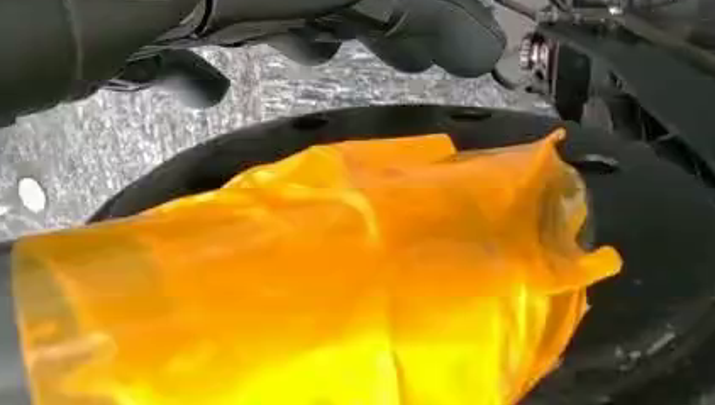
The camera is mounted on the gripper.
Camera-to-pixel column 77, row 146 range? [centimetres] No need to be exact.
Pixel column 77, row 146 is at a depth of 95 cm.

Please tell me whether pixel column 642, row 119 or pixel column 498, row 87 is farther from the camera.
Of pixel column 642, row 119 and pixel column 498, row 87, the camera is farther from pixel column 498, row 87.

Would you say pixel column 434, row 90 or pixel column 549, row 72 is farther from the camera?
Seen from the camera, of pixel column 434, row 90 and pixel column 549, row 72 the further one is pixel column 434, row 90.

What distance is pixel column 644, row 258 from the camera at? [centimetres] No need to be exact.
The camera sees pixel column 644, row 258 at a depth of 10 cm.

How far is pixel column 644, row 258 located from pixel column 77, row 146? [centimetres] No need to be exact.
The distance from pixel column 644, row 258 to pixel column 77, row 146 is 94 cm.

